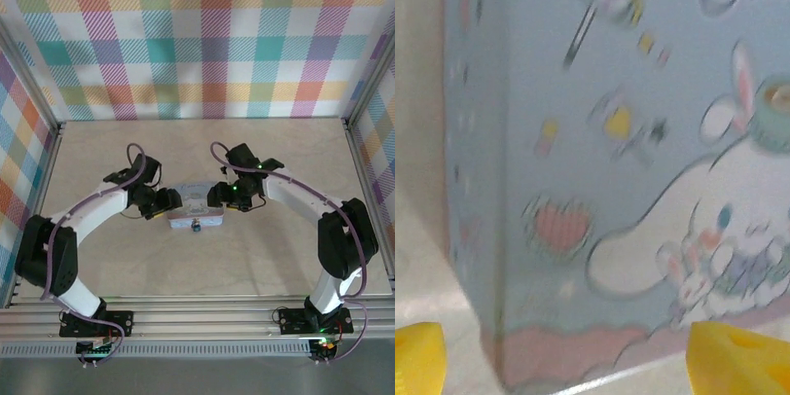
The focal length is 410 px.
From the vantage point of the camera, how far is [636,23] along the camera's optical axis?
9.1 cm

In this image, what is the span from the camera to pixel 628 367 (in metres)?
0.12

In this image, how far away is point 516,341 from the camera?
99mm

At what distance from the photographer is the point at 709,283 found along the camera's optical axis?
0.429 ft

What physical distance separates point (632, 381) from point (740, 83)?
0.19m

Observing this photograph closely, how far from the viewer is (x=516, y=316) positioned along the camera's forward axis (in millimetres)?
97

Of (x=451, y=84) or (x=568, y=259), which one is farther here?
(x=451, y=84)

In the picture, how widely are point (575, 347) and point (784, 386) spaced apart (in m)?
0.05

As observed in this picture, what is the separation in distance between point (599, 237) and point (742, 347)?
0.04 m

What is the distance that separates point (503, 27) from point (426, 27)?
0.07m

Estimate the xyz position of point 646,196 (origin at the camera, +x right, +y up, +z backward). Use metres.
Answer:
(0.014, 0.000, -0.108)

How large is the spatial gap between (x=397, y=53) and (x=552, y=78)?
7.9cm

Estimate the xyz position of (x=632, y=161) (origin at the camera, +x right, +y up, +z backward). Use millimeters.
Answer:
(10, 9, -102)

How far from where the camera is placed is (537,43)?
3.22 inches

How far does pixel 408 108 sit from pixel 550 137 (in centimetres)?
7.8

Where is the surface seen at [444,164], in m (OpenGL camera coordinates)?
(-0.057, 0.012, -0.151)

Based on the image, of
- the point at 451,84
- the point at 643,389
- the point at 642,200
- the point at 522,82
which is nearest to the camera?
the point at 522,82

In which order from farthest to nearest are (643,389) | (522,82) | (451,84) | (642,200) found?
(643,389)
(451,84)
(642,200)
(522,82)

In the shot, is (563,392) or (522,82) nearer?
(522,82)

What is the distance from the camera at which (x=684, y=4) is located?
97mm

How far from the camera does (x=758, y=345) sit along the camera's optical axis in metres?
0.08

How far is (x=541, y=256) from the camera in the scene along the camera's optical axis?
96 millimetres

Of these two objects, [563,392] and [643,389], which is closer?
[563,392]
